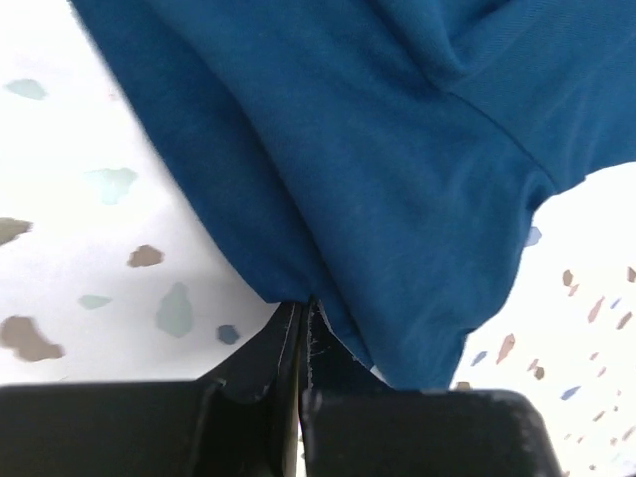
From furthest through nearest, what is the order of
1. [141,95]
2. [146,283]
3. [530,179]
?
[530,179] → [146,283] → [141,95]

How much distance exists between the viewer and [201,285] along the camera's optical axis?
0.442 feet

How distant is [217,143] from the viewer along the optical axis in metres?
0.117

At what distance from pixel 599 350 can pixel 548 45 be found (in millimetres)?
217

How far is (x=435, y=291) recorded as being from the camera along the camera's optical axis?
0.512 ft

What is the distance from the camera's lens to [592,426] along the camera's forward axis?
29.3cm

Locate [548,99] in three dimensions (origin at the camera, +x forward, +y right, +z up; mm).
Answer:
(144, 87, 52)

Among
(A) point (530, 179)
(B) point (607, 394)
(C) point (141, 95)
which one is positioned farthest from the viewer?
(B) point (607, 394)

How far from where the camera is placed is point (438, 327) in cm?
16.9

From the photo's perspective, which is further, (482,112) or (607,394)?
(607,394)

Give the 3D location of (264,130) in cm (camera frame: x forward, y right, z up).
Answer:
(11.3, -1.5, 3.1)

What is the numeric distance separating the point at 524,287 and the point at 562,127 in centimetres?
8.6

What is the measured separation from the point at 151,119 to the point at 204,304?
2.50 inches

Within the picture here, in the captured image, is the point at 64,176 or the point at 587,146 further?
the point at 587,146

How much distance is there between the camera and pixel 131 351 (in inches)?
5.27

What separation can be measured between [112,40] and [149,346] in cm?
9.5

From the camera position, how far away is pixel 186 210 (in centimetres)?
12.4

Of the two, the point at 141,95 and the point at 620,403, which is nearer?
the point at 141,95

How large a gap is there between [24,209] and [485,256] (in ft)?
0.534

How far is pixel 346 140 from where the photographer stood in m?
0.120

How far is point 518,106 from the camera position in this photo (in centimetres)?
14.3

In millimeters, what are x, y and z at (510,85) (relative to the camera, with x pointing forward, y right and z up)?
(138, 69, 55)

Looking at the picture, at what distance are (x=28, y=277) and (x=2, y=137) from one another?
4.0 centimetres
